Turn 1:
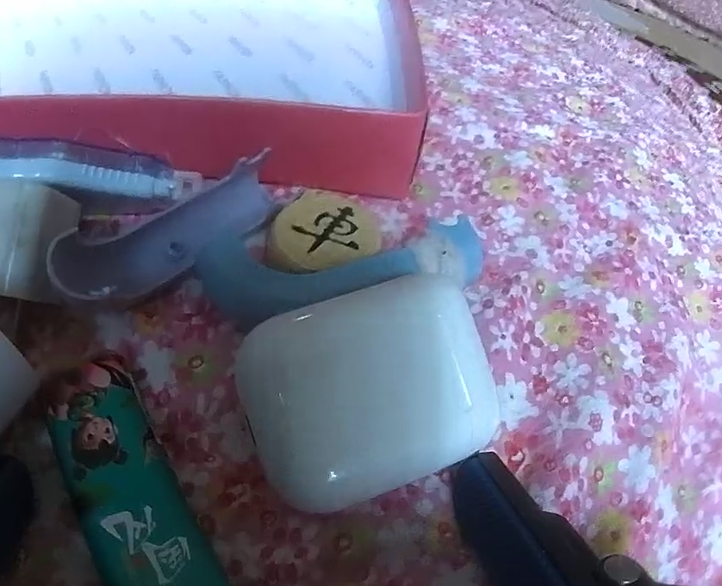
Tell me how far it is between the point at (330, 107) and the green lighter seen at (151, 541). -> ~11.7 cm
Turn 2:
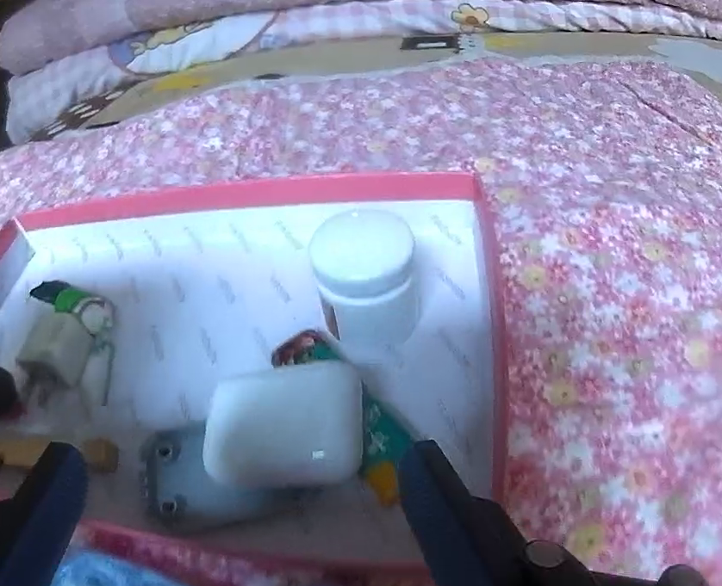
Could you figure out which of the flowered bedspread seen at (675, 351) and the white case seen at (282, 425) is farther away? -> the flowered bedspread
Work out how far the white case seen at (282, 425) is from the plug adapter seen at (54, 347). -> ~12.1 cm
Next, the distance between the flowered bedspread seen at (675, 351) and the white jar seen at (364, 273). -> ~13.9 cm
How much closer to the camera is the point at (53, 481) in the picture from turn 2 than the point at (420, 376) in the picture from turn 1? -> 2.8 cm
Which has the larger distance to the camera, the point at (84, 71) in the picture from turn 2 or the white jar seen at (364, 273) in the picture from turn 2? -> the point at (84, 71) in the picture from turn 2
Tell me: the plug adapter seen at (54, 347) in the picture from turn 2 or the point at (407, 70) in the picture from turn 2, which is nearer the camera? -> the plug adapter seen at (54, 347) in the picture from turn 2
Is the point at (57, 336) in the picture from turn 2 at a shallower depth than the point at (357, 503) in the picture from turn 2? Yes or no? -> no
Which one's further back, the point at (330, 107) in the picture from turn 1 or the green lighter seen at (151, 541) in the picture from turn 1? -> the point at (330, 107) in the picture from turn 1
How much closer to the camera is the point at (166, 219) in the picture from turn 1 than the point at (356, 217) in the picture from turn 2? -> 7.4 cm
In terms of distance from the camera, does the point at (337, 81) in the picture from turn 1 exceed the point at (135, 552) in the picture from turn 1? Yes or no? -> yes
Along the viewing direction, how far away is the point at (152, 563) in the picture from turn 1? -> ~8.6 cm
